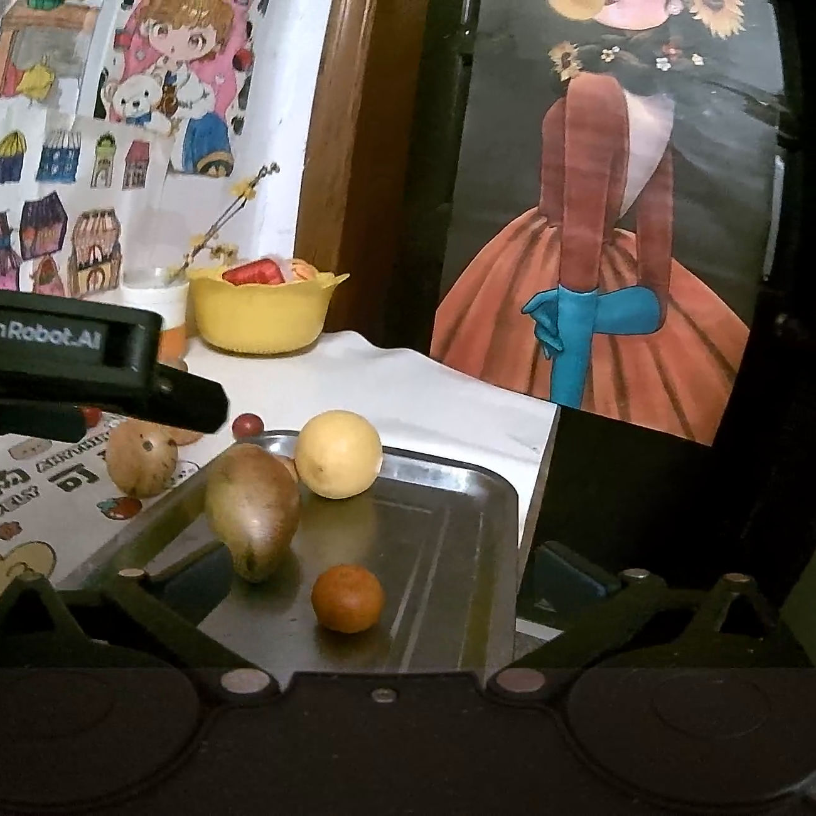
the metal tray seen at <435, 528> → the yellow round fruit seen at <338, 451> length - 7.6 centimeters
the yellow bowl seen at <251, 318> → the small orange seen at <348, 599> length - 40.6 centimeters
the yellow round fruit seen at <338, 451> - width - 5.4 centimeters
